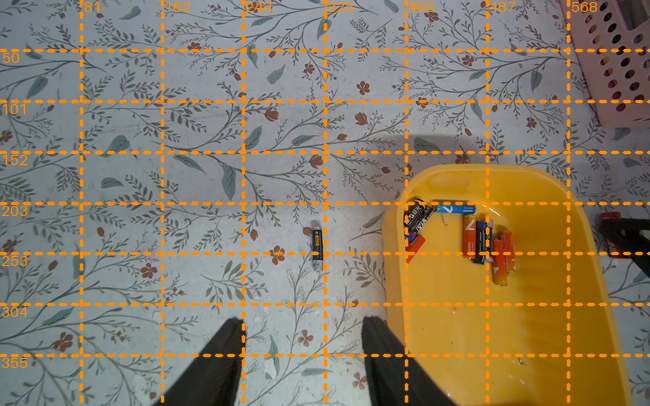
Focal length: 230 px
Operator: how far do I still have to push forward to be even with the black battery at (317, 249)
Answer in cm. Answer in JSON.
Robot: {"value_cm": 12.1}
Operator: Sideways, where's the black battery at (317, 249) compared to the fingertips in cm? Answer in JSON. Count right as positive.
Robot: {"right_cm": 0.8}
